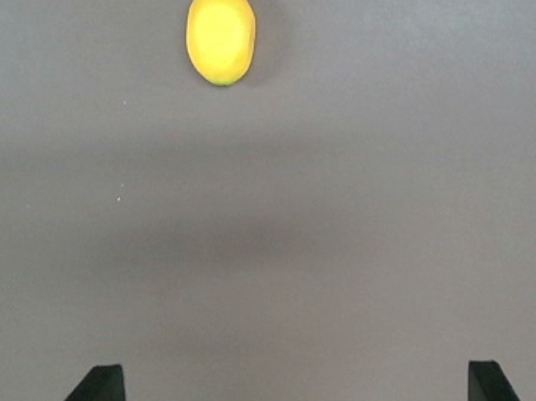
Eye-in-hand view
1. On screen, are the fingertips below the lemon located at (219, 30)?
Yes.
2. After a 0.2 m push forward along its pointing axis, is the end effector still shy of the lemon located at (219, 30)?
Yes.
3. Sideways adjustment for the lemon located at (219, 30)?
Just about 3.3 in to the left.
